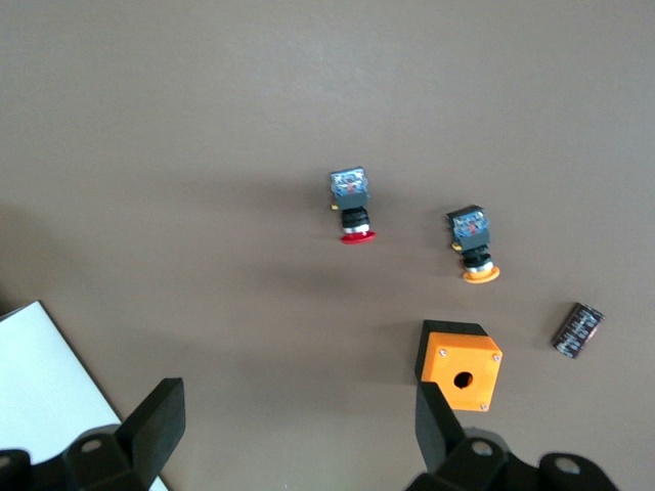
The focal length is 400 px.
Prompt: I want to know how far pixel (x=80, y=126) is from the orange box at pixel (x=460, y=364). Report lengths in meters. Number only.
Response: 0.474

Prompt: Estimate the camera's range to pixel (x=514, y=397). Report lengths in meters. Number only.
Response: 0.511

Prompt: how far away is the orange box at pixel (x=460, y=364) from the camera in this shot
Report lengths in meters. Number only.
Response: 0.425

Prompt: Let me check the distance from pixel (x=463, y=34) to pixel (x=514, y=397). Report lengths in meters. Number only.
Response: 0.438

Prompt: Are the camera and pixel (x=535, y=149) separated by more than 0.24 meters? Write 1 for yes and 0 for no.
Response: 1

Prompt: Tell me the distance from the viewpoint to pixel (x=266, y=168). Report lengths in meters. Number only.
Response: 0.423

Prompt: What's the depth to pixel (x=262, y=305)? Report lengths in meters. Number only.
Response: 0.469

